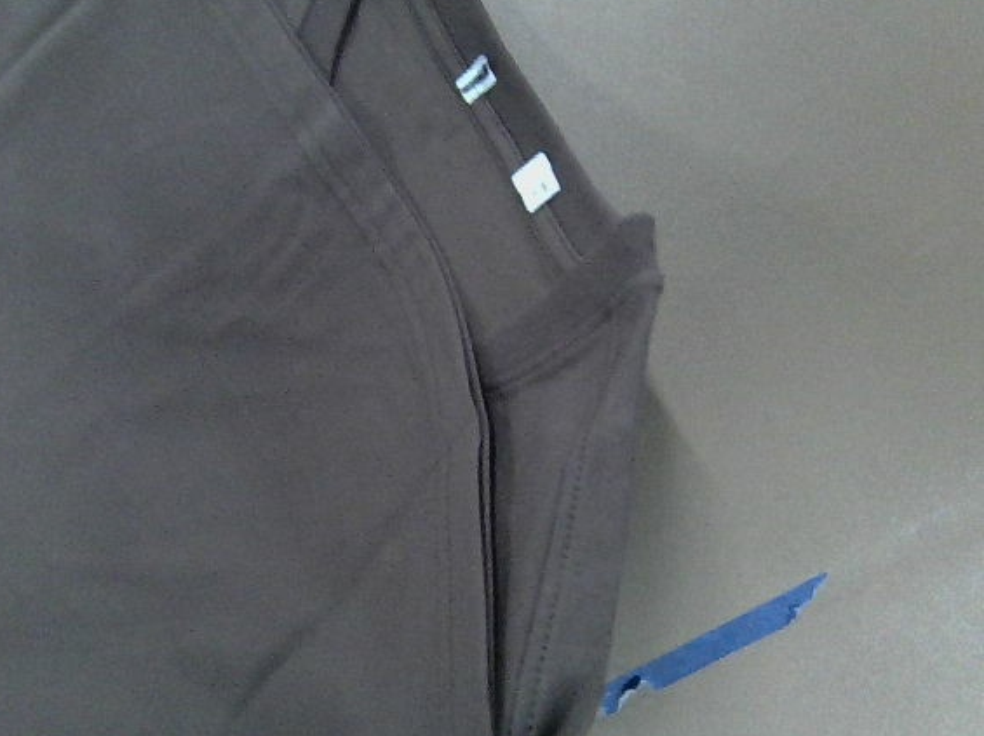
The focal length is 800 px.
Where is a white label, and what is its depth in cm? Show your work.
Pixel: (537, 183)
Endpoints: (526, 163), (546, 200)
Size in pixels = sqrt((546 - 526)**2 + (200 - 163)**2) = 42 px
Physical size ~ 1.5 cm
Depth = focal length * physical size / size in pixels = 800 * 1.5 / 42 = 28.6 cm
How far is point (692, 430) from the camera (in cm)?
27.1
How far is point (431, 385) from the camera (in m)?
0.28
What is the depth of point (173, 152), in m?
0.31
